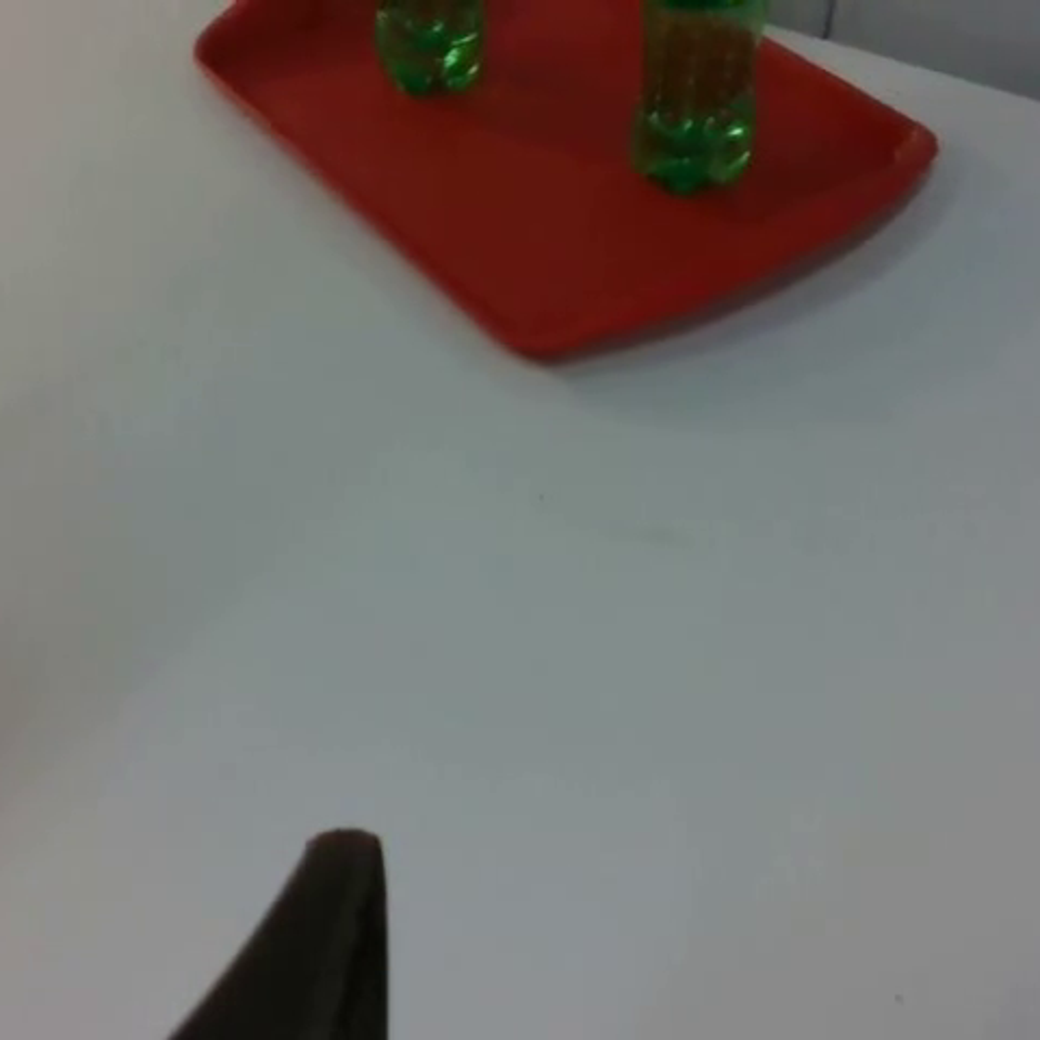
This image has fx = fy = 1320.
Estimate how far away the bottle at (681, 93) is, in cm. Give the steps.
True size ~ 5.2 cm
Edges: (643, 91), (753, 98)
Size in the image = sqrt((753 - 643)**2 + (98 - 91)**2) = 110 px
Distance from the camera = focal length * true size / size in the image = 1320 * 5.2 / 110 = 62.4 cm
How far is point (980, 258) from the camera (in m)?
0.619
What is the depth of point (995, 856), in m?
0.422
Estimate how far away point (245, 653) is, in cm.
49.3
